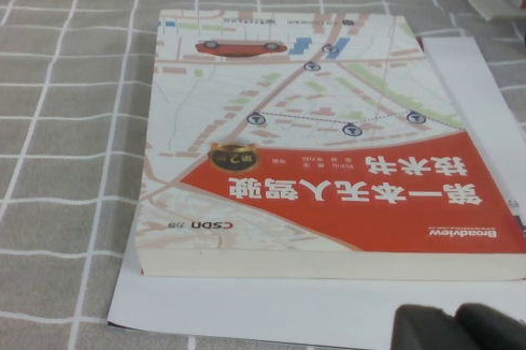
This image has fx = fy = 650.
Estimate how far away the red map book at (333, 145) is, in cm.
33.3
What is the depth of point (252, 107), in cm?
37.2
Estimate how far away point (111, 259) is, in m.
0.31
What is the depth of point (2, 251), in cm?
31.6
